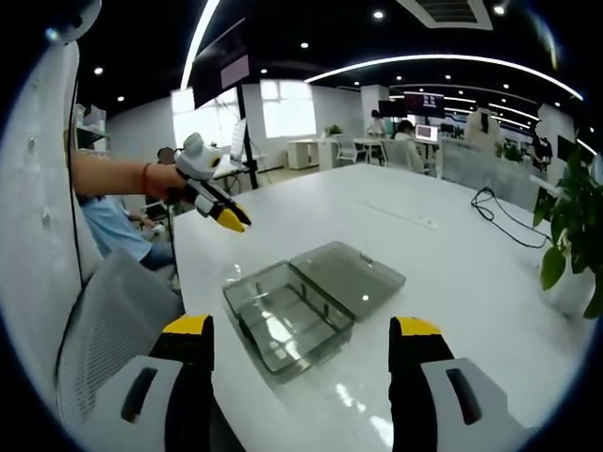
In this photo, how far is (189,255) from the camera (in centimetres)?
44.6

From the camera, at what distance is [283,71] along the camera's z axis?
13.278 ft

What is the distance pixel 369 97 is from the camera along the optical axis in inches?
184.76

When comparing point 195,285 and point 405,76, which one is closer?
point 195,285

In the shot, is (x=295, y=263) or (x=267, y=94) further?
(x=267, y=94)

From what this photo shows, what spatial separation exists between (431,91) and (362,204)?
5.908 meters

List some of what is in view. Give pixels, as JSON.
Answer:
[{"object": "chair", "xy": [112, 311]}]

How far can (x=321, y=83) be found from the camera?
4.939 m

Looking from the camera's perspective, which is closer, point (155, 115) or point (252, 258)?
point (252, 258)

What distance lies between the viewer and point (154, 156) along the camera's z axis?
3.570m

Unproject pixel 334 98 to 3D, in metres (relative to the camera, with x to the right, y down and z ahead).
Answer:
(1.008, -4.217, 5.306)

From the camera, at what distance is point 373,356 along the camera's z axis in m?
0.198

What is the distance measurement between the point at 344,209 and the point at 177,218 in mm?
643

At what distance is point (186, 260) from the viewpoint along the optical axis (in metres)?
0.428

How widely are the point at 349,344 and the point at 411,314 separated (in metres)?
0.104

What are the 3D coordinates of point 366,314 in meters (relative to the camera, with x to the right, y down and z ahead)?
(0.079, 0.103, 0.219)

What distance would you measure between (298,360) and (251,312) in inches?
5.32

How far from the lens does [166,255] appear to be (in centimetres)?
101.1
